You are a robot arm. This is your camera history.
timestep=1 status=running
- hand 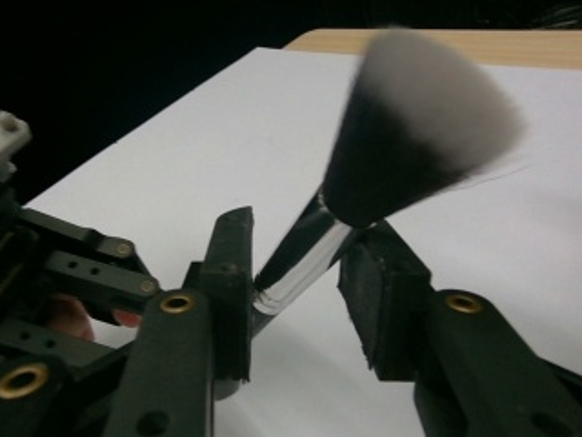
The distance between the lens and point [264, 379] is 7.9 inches.
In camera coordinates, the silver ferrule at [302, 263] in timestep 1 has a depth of 3.4 inches.
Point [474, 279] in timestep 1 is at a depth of 8.1 inches.
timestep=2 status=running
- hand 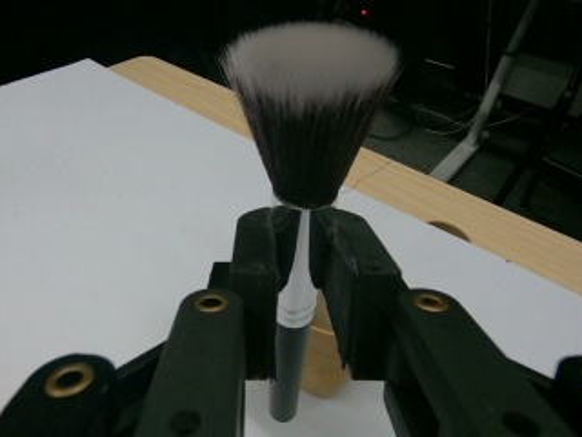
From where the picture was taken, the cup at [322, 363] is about 8.1 inches away.
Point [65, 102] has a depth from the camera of 18.7 inches.
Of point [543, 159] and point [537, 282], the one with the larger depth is point [543, 159].
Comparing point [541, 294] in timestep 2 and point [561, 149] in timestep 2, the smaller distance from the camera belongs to point [541, 294] in timestep 2.
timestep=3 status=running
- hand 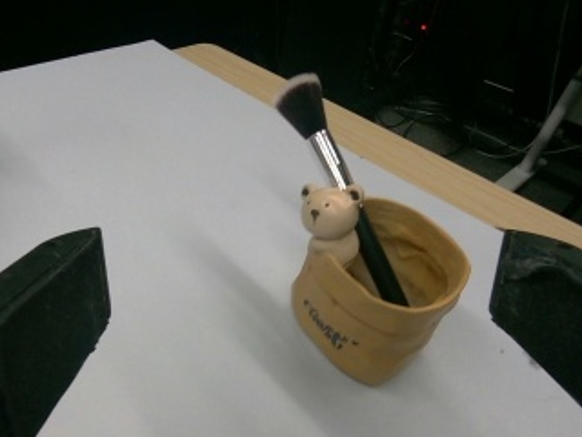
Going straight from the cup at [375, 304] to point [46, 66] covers 20.9 inches.
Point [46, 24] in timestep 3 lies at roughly 34.0 inches from the camera.
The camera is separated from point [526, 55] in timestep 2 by 52.9 inches.
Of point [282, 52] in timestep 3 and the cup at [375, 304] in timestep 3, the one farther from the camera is point [282, 52] in timestep 3.
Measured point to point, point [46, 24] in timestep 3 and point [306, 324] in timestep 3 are 39.0 inches apart.
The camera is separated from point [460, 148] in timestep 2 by 62.0 inches.
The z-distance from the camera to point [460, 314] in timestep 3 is 10.6 inches.
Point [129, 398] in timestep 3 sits 8.1 inches from the camera.
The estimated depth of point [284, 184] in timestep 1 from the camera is 12.3 inches.
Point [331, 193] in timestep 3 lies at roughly 7.4 inches from the camera.
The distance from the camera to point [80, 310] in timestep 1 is 7.5 inches.
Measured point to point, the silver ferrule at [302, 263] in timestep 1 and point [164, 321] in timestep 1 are 1.3 inches apart.
